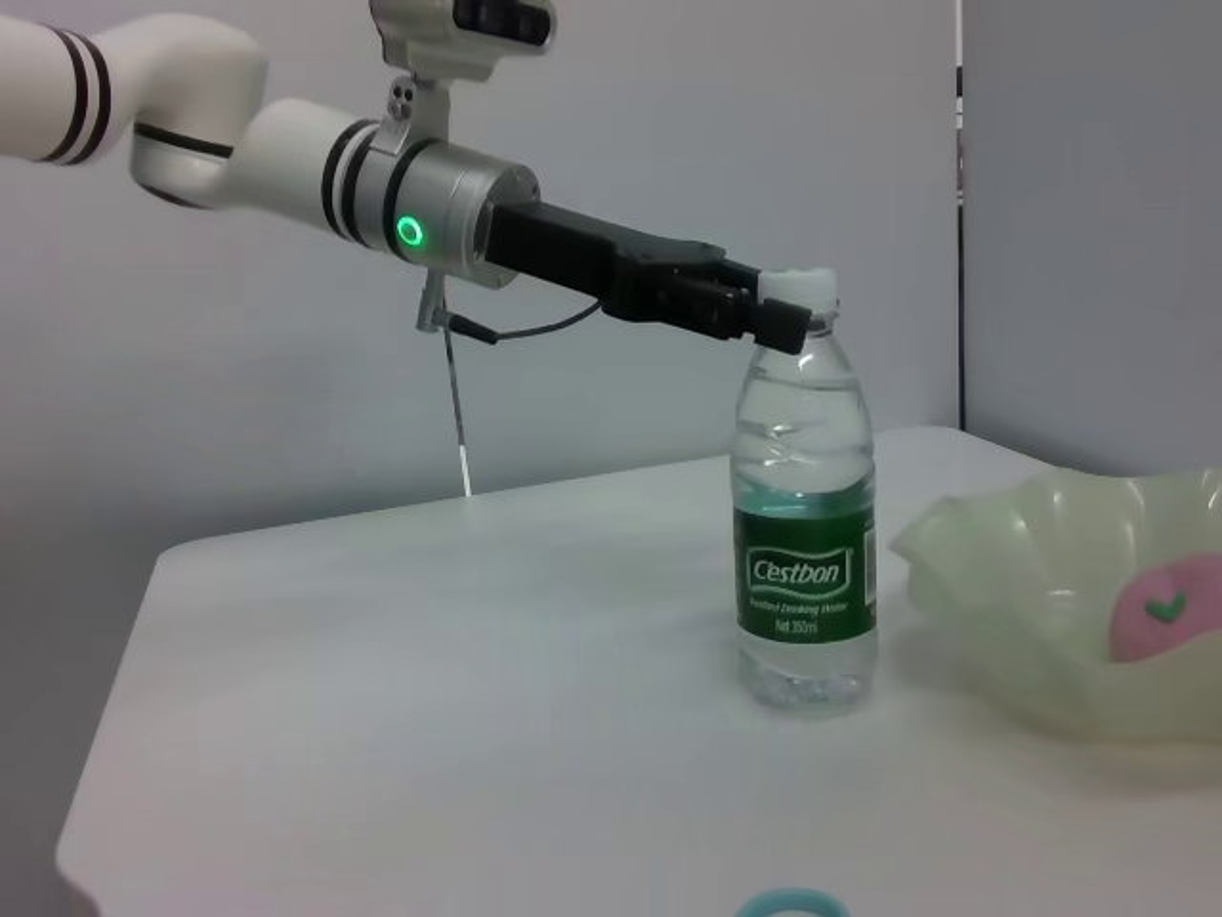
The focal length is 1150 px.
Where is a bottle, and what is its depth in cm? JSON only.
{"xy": [804, 444], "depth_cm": 45.1}
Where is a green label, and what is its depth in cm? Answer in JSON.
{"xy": [804, 568], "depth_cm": 45.8}
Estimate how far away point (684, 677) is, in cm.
53.4
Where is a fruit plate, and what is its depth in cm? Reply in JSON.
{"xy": [1020, 568], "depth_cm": 55.7}
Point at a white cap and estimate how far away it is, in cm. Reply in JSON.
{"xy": [799, 287], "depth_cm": 44.4}
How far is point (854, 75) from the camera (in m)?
0.851
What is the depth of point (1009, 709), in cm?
47.9
